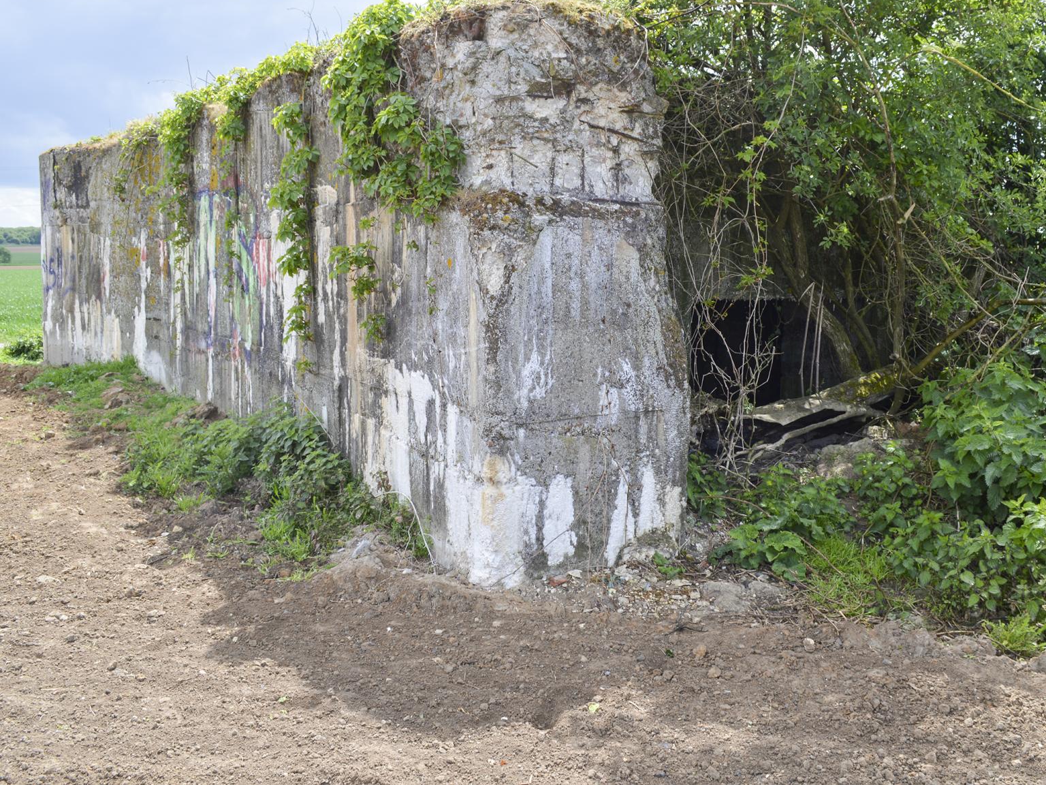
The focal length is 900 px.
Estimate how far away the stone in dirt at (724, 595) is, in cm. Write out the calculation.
Edges: (702, 597), (748, 602)
Physical span ≈ 22.3 cm
Span in pixels = √((748 − 702)² + (602 − 597)²) = 46 px
Distance = focal length × physical span ÷ span in pixels = 900 × 22.3 ÷ 46 = 436.3 cm
